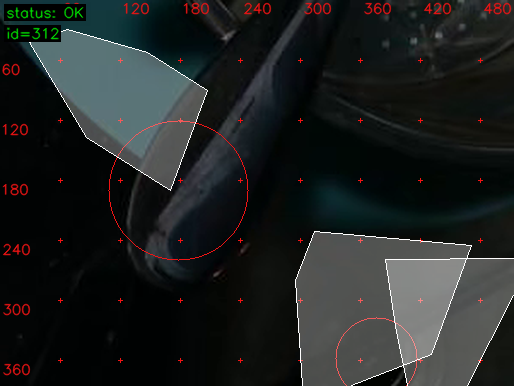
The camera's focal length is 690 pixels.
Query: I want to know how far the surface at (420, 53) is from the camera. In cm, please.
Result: About 18.1cm from the camera.
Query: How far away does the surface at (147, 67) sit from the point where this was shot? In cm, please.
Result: Estimated at 15.2cm.
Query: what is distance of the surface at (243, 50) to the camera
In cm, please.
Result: 9.1cm from the camera.
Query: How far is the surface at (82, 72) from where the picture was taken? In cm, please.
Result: 14.9cm.
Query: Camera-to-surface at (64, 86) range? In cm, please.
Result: Estimated at 14.8cm.
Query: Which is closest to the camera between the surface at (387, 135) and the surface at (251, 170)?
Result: The nearer one is the surface at (251, 170).
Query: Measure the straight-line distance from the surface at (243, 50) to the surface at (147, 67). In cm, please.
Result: Roughly 6.6cm in a straight line.
